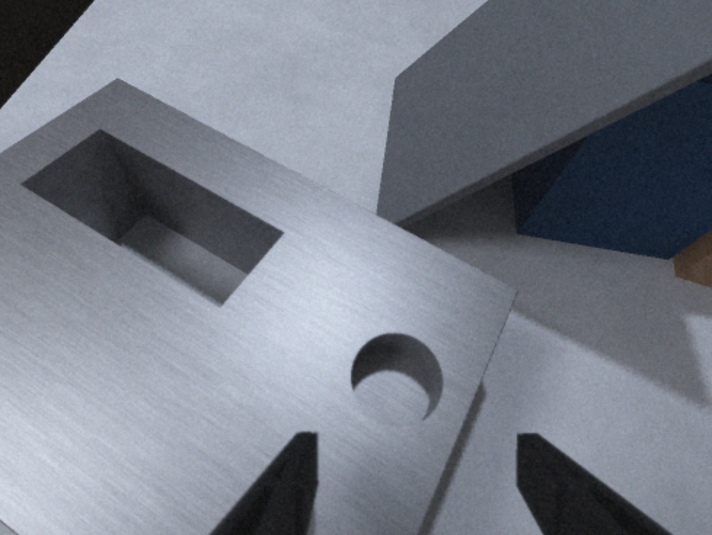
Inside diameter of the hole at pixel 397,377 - 3.2 cm
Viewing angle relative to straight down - 30 degrees
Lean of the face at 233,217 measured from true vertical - 0 degrees
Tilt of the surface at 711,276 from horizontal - 90 degrees
